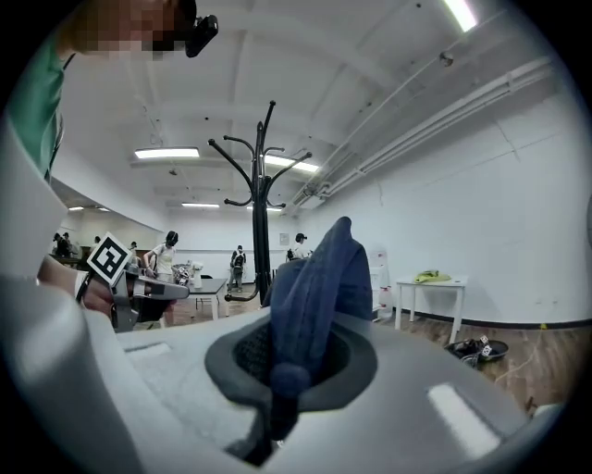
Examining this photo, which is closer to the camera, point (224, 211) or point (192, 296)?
point (192, 296)

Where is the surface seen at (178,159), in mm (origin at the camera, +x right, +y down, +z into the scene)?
(-3059, -2008, 2684)

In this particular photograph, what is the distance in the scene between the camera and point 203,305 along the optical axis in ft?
9.826

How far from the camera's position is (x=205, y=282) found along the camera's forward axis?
6.688ft

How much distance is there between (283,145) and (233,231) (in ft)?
13.055

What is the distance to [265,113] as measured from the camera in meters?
2.154

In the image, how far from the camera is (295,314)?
3.03 inches

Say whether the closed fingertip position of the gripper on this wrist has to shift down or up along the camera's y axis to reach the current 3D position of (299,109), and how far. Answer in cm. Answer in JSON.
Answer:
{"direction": "up", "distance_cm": 251.1}

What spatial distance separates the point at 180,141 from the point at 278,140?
235.6cm

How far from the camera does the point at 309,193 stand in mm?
4190

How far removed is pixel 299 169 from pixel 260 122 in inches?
138.97

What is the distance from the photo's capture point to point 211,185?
4122 mm

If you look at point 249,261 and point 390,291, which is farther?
point 249,261

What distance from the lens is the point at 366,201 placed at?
3.088 meters

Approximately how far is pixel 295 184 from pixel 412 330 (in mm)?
4757

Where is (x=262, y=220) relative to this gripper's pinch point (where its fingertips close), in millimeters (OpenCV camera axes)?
(-110, -110, 365)

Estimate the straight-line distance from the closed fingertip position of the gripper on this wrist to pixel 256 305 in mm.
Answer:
3717

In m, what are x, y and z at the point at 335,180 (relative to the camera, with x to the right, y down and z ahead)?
(1.097, -1.604, 3.675)

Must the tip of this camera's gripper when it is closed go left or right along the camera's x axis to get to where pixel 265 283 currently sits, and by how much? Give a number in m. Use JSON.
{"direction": "left", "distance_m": 0.097}

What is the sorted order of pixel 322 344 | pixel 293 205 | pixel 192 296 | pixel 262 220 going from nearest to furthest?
pixel 322 344
pixel 262 220
pixel 192 296
pixel 293 205

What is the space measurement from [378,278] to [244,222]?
5281mm

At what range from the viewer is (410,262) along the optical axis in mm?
2065

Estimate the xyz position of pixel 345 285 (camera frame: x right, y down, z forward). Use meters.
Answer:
(0.037, 0.037, 0.099)

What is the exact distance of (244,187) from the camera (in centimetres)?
455.7

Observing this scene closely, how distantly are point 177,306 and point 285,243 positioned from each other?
15.194 feet

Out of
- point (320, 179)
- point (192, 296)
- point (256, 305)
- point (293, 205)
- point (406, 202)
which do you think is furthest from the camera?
point (293, 205)

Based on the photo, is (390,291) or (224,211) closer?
(390,291)
